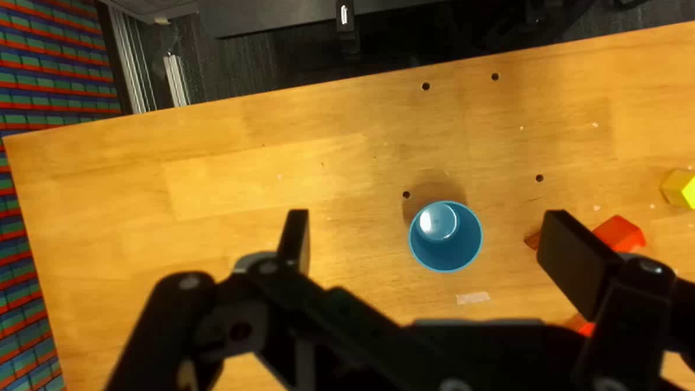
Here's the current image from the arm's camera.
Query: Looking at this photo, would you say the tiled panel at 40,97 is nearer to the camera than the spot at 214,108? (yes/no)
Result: no
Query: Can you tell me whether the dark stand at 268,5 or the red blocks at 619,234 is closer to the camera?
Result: That would be the red blocks.
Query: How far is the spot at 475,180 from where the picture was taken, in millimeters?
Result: Close to 529 mm.
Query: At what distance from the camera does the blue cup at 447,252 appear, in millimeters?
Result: About 516 mm from the camera.
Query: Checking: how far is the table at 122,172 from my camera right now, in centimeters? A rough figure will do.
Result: Estimated at 58 cm.
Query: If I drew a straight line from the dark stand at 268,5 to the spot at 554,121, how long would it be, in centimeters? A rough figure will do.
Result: ~44 cm
